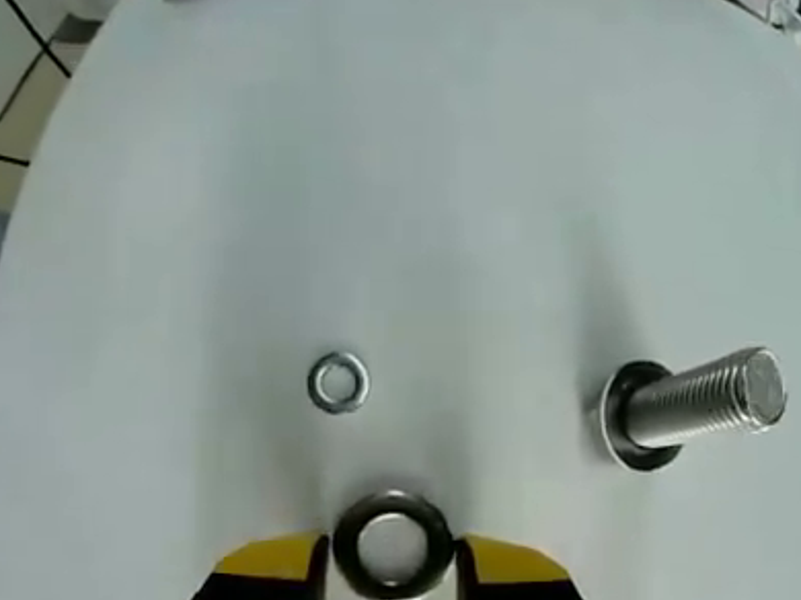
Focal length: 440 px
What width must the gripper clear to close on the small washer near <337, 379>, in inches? 0.7 inches or so.
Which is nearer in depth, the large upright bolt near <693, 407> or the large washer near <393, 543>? It's the large upright bolt.
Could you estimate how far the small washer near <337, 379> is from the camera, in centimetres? I'd say 13.4 centimetres.
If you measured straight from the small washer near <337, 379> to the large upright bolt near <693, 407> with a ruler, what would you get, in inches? Around 4.0 inches, point to point.
